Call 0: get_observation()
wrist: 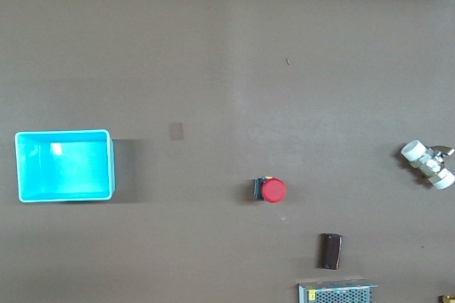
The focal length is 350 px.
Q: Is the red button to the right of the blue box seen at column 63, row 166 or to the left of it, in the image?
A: right
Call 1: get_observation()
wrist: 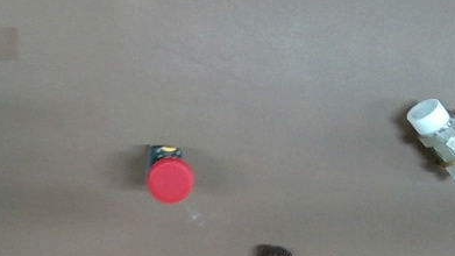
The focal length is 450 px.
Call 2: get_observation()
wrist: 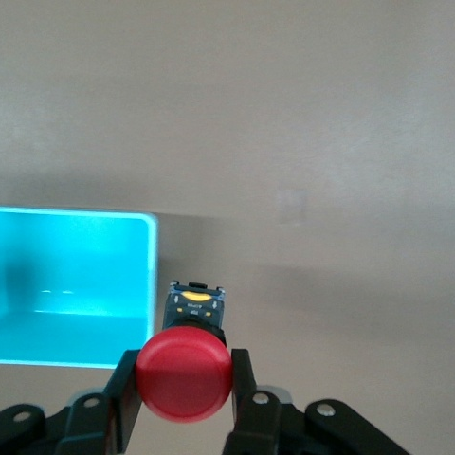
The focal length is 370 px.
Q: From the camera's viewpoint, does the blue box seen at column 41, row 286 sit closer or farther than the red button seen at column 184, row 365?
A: farther
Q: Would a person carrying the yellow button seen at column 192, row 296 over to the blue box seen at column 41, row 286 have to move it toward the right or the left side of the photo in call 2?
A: left
